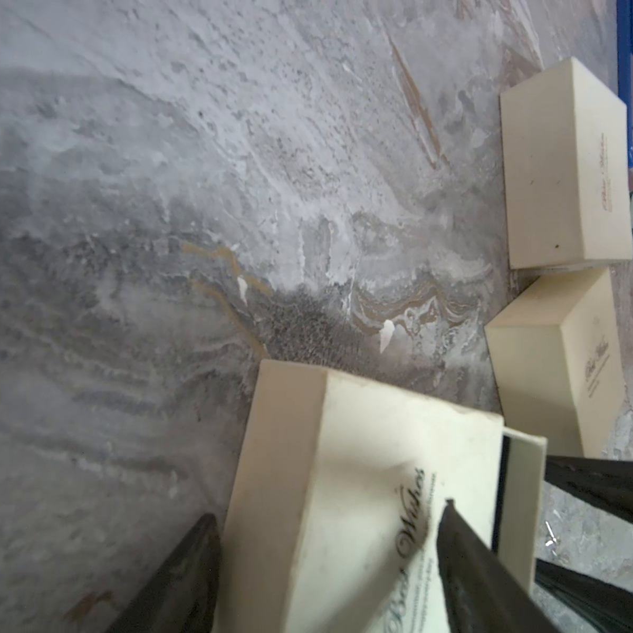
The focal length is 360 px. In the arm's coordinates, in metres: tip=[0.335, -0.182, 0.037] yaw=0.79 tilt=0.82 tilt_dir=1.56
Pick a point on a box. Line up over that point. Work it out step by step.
Box: at (561, 111)
Going straight down, the gripper lands at: (329, 524)
Error right in the image ≈ 0.131 m
Error up in the image ≈ 0.152 m
Image right, in the arm's axes = (cos(yaw), sin(yaw)) = (cos(0.79), sin(0.79)) = (0.704, 0.710)
Image up, in the arm's axes = (-sin(yaw), cos(yaw)) = (-0.710, 0.704)
Move = error right × image right + error up × image up = 0.131 × (0.704, 0.710) + 0.152 × (-0.710, 0.704) = (-0.016, 0.200) m
Goal = tip + move = (0.335, -0.182) + (-0.016, 0.200) = (0.319, 0.018) m
Length of the move = √((-0.016)² + 0.200²) = 0.201 m
Lined up before the move (within 0.02 m)? 0.201 ≥ 0.02, so no
